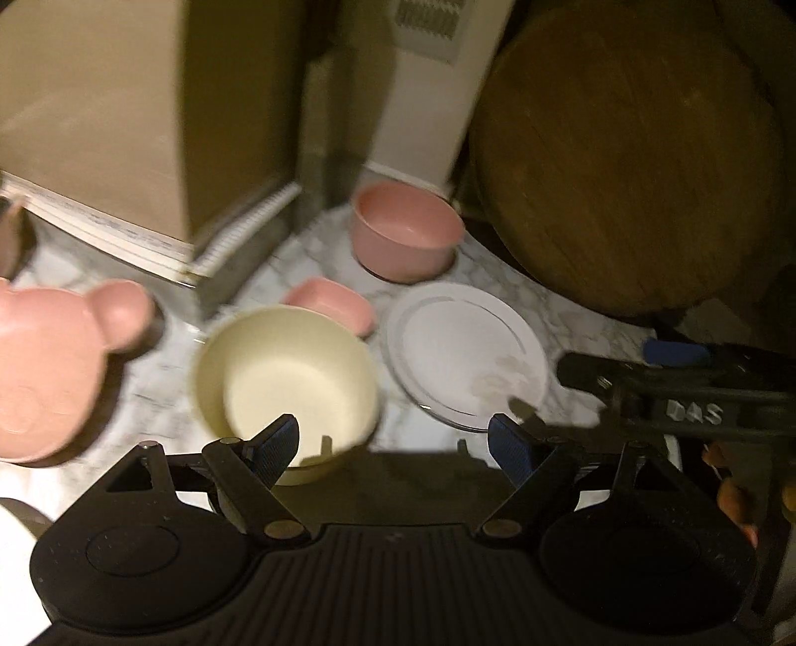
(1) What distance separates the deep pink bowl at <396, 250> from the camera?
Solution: From the viewpoint of this photo, the deep pink bowl at <396, 250> is 13.1 inches away.
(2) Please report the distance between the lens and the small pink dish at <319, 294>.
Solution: The small pink dish at <319, 294> appears at a camera distance of 13.0 inches.
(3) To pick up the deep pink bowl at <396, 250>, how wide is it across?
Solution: The span of the deep pink bowl at <396, 250> from edge to edge is 4.0 inches.
